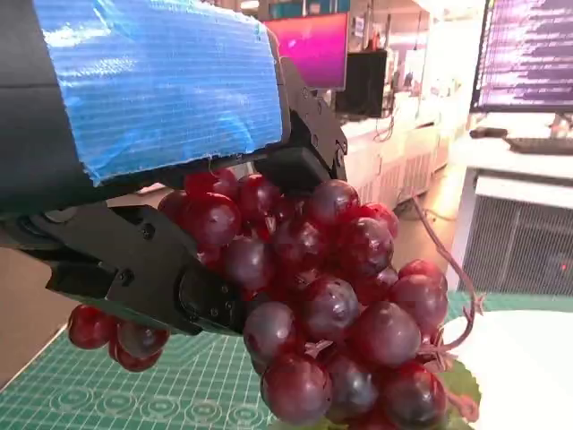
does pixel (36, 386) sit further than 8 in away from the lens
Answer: Yes.
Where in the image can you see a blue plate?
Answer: I can't spot any blue plate.
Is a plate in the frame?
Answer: Yes.
